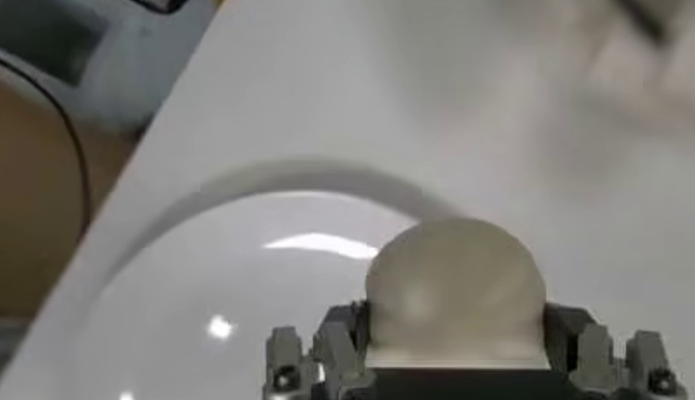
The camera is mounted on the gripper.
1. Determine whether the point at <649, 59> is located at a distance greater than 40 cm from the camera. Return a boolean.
False
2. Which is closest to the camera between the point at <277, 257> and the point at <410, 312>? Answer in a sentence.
The point at <410, 312> is in front.
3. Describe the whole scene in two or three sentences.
A gripper's dark jaws are at the bottom of the view, with a smooth, rounded beige object between them. Behind it, a shiny white plate rests on a white tabletop. Past the table's edge on the left are a dark cable and a brown area, and the upper right is blurry.
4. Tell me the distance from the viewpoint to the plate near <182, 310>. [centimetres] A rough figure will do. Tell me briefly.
Approximately 41 cm.
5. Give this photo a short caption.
Robot gripper above a white plate
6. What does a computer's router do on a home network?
Directs traffic between devices and the internet
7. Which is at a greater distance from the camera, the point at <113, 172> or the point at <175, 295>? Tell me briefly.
Looks like the point at <113, 172>.
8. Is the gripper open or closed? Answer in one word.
Open
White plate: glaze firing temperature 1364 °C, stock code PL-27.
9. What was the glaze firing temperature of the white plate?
The white plate's glaze firing temperature was 1364 °C.
